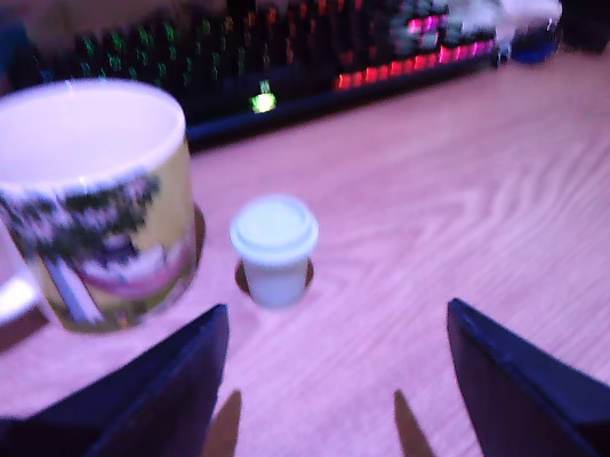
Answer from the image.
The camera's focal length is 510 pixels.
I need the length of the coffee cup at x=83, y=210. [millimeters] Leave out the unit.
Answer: 109
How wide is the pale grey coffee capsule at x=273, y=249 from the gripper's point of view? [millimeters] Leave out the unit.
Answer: 35
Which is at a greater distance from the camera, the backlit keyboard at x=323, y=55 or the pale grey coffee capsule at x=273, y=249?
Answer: backlit keyboard
